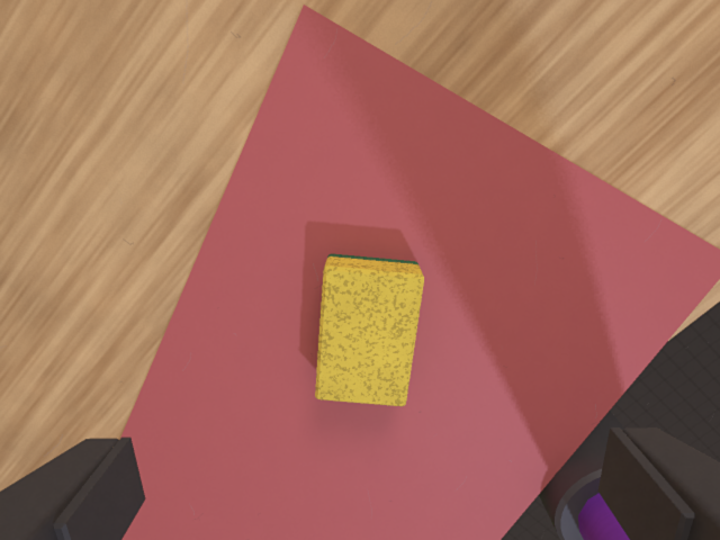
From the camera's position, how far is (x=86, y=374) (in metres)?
0.295

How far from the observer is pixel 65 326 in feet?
0.930

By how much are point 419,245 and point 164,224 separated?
159 mm

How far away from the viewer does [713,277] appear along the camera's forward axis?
0.267 m

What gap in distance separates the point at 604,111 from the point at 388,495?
30.1 cm

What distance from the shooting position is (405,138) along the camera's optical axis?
0.243 metres

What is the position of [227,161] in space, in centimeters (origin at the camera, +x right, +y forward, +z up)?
(-7.9, 24.9, 6.4)

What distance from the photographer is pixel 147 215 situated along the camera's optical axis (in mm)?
260

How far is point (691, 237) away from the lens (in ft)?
0.851

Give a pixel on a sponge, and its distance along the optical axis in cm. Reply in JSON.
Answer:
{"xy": [368, 329], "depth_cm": 24.8}

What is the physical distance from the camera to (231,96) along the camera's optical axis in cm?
23.8

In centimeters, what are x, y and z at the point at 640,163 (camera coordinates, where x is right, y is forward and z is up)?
(16.6, 24.7, 6.3)

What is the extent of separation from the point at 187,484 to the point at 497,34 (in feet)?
1.216

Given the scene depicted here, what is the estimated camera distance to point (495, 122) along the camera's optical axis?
0.240 metres

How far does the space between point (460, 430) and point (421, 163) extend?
192 mm

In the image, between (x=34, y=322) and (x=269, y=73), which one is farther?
(x=34, y=322)

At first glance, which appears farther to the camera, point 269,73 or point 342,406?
point 342,406

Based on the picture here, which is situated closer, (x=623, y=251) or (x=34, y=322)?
(x=623, y=251)
